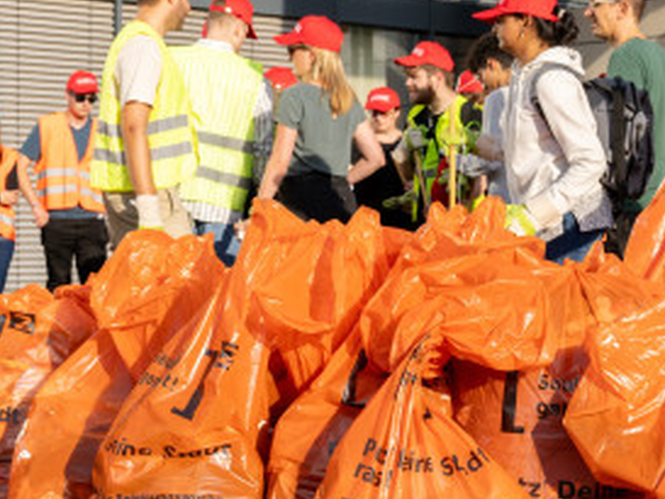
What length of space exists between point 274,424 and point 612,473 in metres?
1.10

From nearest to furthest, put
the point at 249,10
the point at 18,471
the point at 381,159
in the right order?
the point at 18,471
the point at 249,10
the point at 381,159

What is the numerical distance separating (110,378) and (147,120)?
5.31 ft

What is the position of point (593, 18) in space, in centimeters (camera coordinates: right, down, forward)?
(105, -93, 727)

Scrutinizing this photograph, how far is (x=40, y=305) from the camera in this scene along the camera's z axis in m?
5.89

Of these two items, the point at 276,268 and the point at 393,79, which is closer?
the point at 276,268

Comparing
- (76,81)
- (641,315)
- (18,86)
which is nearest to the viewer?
(641,315)

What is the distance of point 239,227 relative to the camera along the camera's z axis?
6.95 meters

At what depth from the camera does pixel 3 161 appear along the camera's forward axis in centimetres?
1208

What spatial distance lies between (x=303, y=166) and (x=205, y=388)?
3.92 meters

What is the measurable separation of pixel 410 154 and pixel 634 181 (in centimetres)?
502

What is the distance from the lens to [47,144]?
11.8 meters

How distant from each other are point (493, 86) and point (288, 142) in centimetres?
132

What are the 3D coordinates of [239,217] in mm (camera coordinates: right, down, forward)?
(-386, -132, 7616)

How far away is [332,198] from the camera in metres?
8.85

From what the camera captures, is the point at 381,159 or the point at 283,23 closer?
the point at 381,159

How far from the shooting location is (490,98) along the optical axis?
23.4ft

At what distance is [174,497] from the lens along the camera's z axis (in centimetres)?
473

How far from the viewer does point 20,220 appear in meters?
15.8

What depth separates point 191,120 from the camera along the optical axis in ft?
23.2

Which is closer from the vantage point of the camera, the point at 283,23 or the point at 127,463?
the point at 127,463

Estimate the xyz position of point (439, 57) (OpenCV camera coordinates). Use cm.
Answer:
(62, -111, 1042)

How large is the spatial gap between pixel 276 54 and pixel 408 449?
13.4 metres
